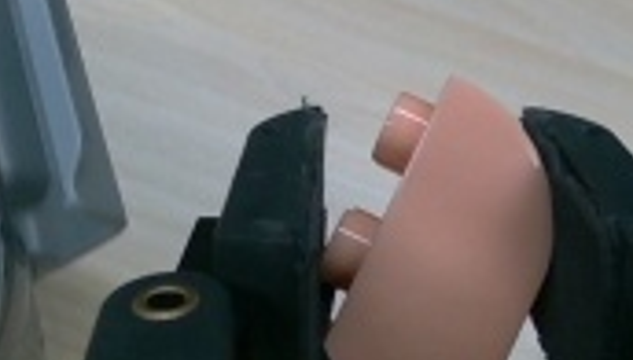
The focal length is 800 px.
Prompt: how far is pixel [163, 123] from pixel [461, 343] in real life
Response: around 21.9 centimetres

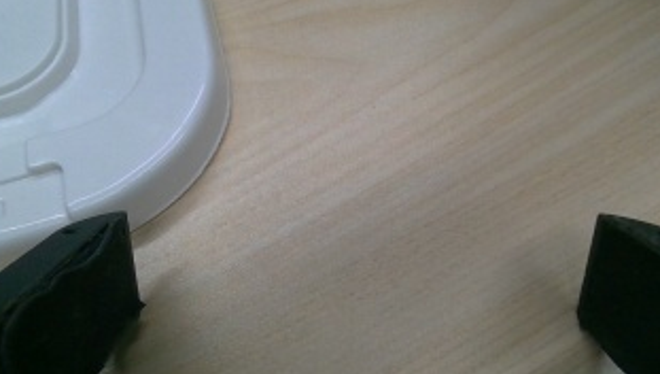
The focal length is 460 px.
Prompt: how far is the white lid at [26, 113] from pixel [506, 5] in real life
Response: around 13.6 centimetres

